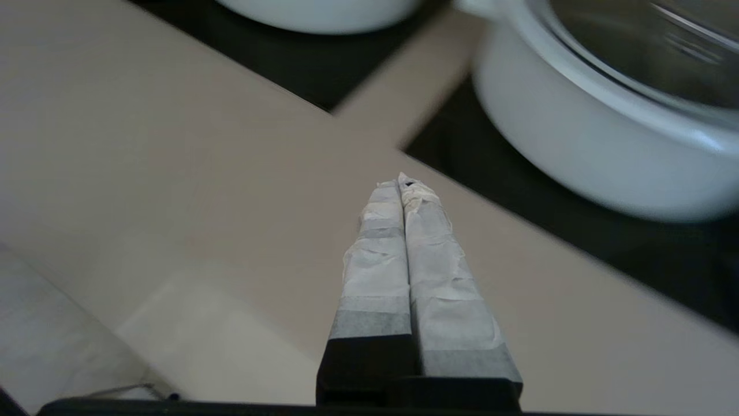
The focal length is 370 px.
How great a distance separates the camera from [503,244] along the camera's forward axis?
1.075 ft

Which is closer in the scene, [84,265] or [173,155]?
[84,265]

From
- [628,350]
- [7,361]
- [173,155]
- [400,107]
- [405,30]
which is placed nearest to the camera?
[7,361]

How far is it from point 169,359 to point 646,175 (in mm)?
396

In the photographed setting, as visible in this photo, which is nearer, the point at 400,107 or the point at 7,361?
the point at 7,361

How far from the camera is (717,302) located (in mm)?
312

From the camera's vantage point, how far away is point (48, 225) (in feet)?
0.98

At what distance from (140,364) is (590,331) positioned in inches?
13.28

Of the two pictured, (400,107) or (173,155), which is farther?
(400,107)

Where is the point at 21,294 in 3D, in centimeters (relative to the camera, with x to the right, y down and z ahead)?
(-25.8, 6.2, 27.0)

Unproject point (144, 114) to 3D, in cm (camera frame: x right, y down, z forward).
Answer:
(-22.7, -9.5, 36.7)

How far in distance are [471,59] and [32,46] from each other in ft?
1.64

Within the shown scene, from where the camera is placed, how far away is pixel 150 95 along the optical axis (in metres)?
0.38

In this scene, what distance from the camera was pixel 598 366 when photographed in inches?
11.01

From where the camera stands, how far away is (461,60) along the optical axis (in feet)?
1.49

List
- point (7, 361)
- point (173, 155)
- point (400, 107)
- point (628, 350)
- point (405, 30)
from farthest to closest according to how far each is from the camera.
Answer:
1. point (405, 30)
2. point (400, 107)
3. point (173, 155)
4. point (628, 350)
5. point (7, 361)

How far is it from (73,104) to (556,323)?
0.49 meters

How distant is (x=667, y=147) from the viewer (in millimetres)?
281

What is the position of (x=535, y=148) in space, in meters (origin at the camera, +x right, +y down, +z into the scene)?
(0.155, -0.058, 0.352)

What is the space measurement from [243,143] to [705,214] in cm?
43.7

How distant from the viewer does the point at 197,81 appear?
0.40 m

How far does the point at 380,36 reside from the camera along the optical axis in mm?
467

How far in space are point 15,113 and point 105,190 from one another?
137mm
